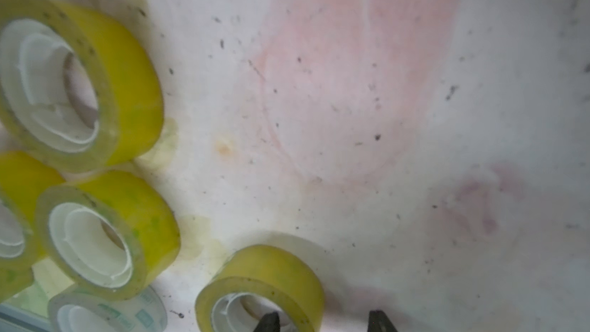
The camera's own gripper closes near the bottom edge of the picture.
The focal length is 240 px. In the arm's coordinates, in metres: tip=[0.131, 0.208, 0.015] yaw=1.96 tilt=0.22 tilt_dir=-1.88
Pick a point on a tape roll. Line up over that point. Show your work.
Tape roll: at (275, 272)
Where the gripper would land: (322, 326)
Gap right in the picture ≈ -0.017 m
Gap up in the picture ≈ 0.024 m
Picture right, in the arm's axes = (cos(yaw), sin(yaw)) = (cos(1.96), sin(1.96)) = (-0.379, 0.925)
Picture up, in the arm's axes = (-sin(yaw), cos(yaw)) = (-0.925, -0.379)
Move = gap right * picture right + gap up * picture up = -0.017 * (-0.379, 0.925) + 0.024 * (-0.925, -0.379) = (-0.016, -0.025) m
New position = tip + move = (0.131, 0.208) + (-0.016, -0.025) = (0.115, 0.183) m
Length of the move = sqrt((-0.016)^2 + (-0.025)^2) = 0.030 m
Lined up before the move (within 0.02 m)? 0.030 >= 0.02, so no
